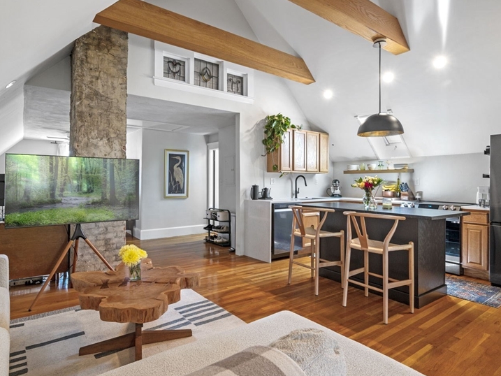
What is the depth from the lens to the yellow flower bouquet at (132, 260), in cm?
225.5
